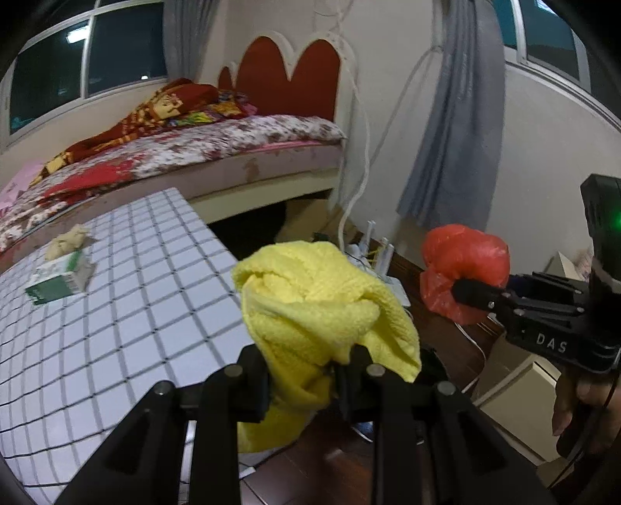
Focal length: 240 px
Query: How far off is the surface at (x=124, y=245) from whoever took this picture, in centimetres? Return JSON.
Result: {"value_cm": 30.6}
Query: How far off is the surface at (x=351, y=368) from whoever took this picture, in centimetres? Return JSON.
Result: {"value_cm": 8.2}
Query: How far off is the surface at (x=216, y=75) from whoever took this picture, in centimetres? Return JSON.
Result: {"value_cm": 141.7}
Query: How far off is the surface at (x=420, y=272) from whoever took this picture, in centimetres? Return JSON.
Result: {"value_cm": 89.4}
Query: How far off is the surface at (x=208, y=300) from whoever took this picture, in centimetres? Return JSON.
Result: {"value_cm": 23.2}
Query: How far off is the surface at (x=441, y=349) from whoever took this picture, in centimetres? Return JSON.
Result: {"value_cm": 67.8}
